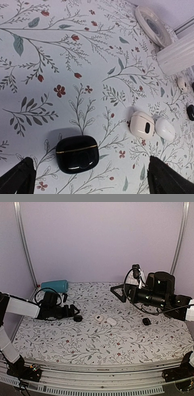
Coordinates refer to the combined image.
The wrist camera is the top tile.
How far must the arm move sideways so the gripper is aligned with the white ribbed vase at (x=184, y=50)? 23.6 centimeters to the right.
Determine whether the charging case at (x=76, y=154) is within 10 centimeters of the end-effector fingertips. Yep
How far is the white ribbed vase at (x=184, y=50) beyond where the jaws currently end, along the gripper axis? 24.7 centimeters in the pointing direction.
